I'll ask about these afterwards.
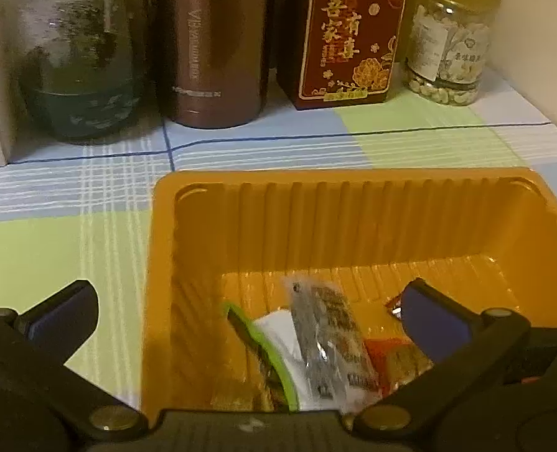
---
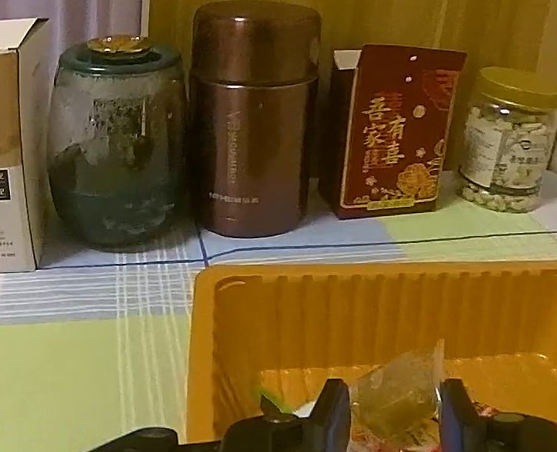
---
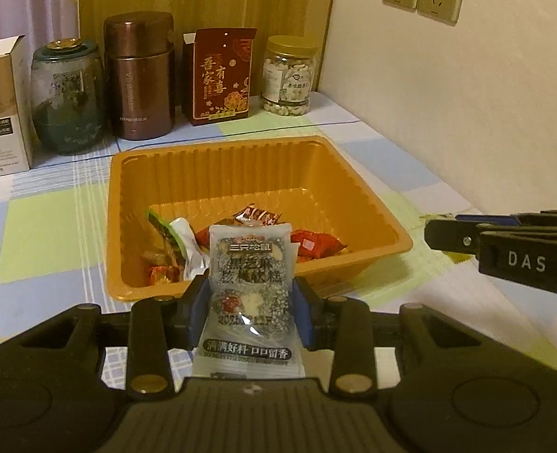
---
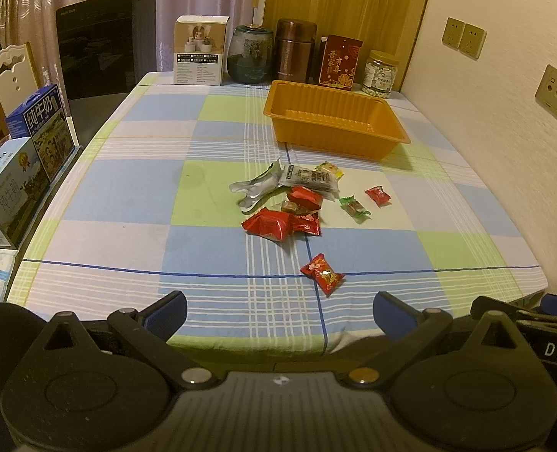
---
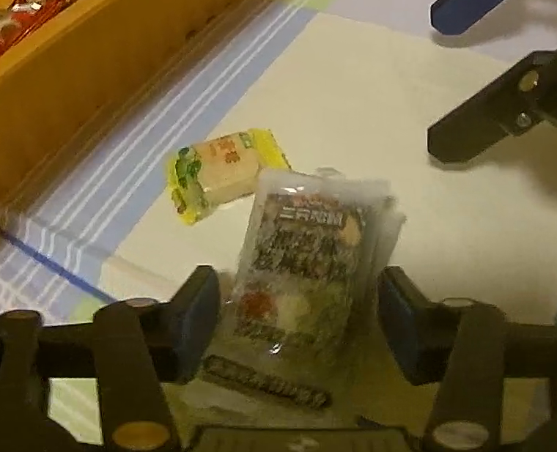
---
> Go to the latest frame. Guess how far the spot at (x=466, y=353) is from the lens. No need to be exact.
About 3 inches
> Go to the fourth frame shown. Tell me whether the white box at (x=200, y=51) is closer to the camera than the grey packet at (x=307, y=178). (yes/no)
No
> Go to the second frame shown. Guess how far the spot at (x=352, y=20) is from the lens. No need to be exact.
About 21 inches
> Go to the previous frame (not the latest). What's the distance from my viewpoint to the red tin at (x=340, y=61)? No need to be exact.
About 27 inches
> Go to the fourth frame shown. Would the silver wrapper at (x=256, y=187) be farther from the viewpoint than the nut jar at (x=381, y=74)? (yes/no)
No
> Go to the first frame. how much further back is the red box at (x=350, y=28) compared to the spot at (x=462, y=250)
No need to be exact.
About 3 inches
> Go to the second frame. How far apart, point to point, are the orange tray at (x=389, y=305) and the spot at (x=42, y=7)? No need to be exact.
About 46 inches
